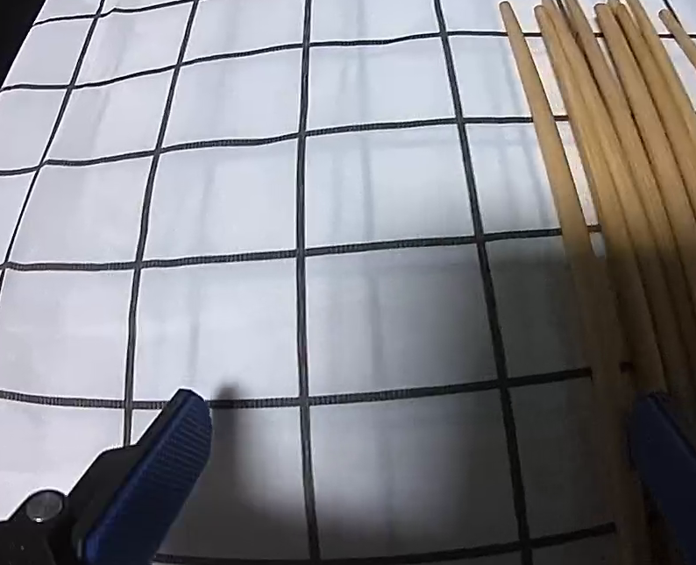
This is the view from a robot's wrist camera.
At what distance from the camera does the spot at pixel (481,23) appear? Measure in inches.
6.6
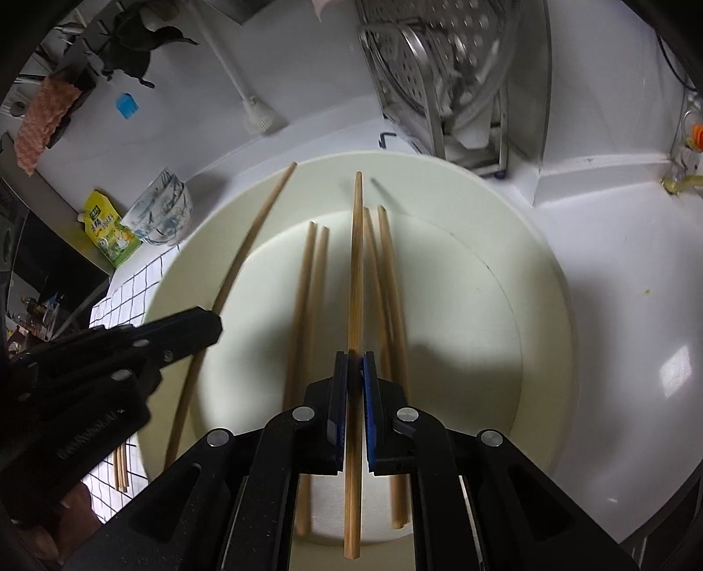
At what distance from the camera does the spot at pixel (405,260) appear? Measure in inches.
7.7
